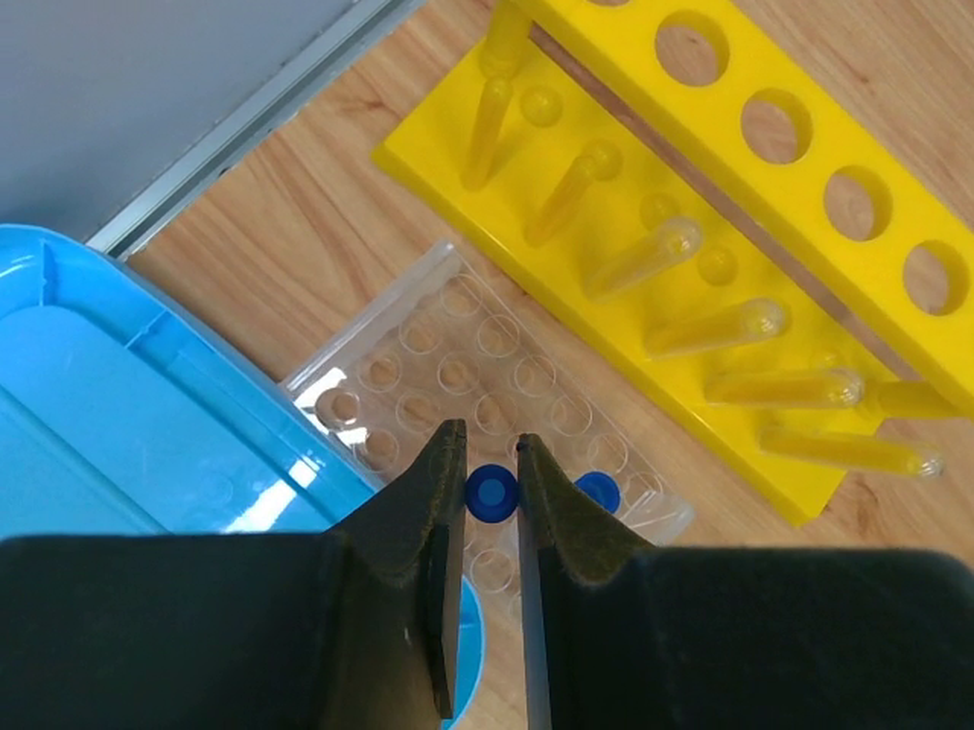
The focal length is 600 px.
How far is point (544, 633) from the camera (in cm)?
6.4
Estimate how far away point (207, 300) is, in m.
0.22
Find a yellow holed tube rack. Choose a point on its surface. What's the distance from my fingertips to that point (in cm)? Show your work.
Where the fingertips would meet: at (493, 444), depth ≈ 14.9 cm
Yellow holed tube rack: at (671, 326), depth ≈ 21.5 cm
Ahead = object depth - fingertip depth = 21.5 - 14.9 = 6.6 cm
Right of the fingertips ≈ 6.4 cm
Down from the fingertips ≈ -3.4 cm
Straight-line distance = √(ahead² + right² + down²) = √(6.6² + 6.4² + (-3.4)²) = 9.8 cm
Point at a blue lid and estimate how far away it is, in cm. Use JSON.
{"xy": [143, 429], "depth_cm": 20.8}
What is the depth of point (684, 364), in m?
0.24
